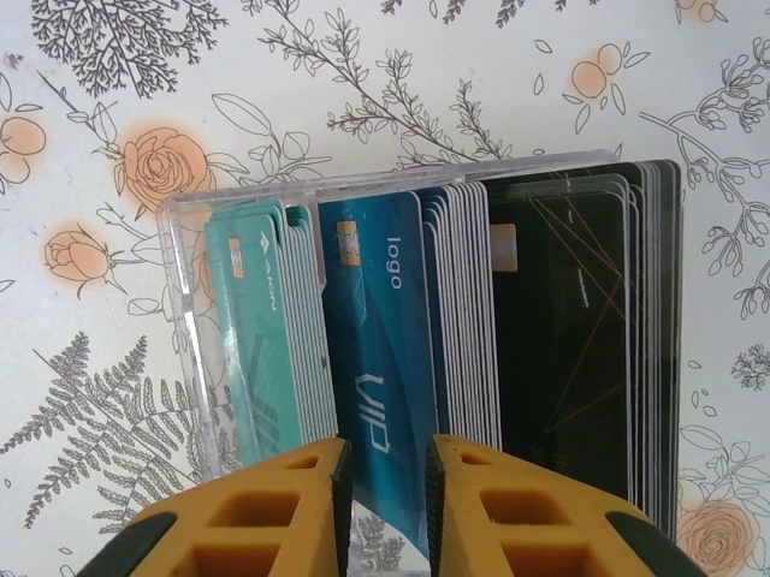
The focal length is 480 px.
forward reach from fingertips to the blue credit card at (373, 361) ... 3 centimetres.
